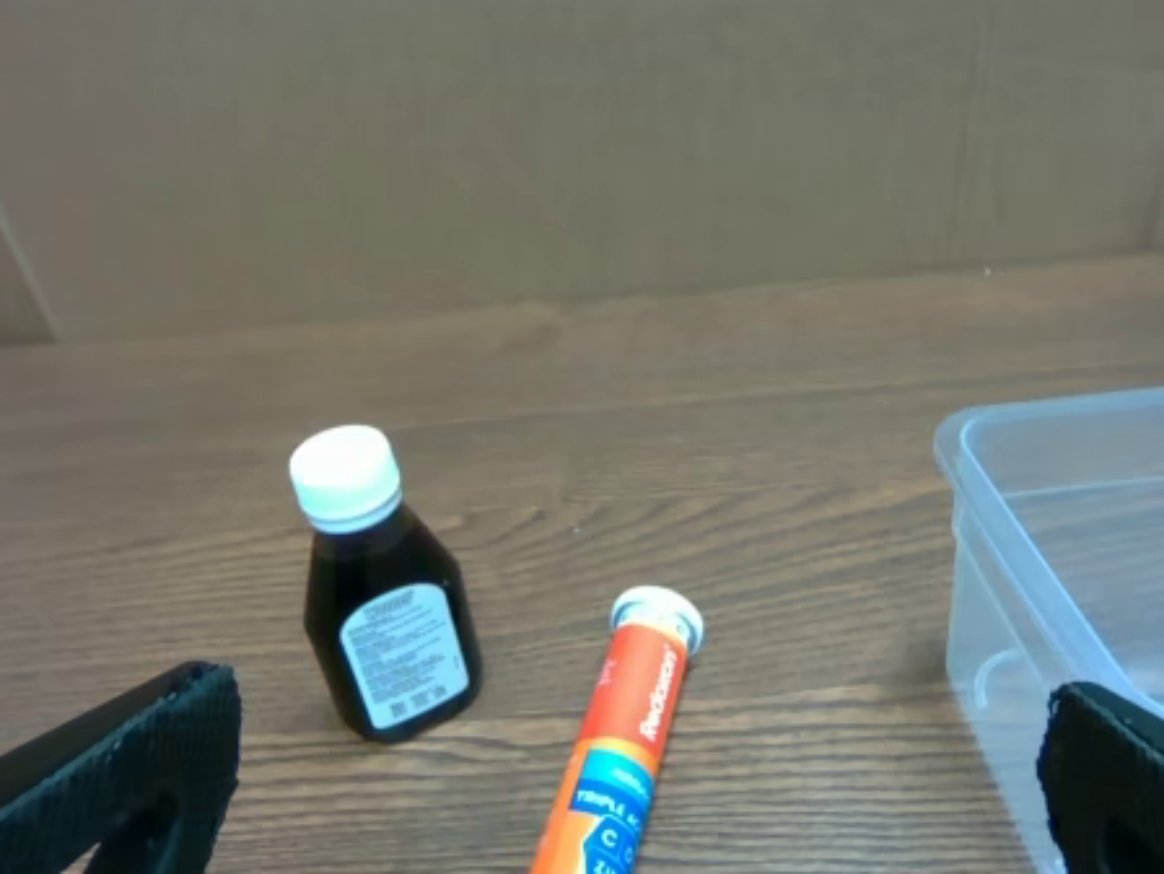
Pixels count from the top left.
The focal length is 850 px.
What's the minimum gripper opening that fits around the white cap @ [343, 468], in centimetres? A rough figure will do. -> I'd estimate 3 cm.
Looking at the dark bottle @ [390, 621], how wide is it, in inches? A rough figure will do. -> It measures about 2 in.
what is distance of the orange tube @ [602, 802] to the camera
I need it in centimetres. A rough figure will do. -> Roughly 24 cm.
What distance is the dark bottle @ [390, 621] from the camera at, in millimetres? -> Close to 269 mm.
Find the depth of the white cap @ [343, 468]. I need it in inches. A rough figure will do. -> That's 10 in.
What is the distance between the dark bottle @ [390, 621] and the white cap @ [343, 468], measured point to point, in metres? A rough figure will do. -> Close to 0.05 m.
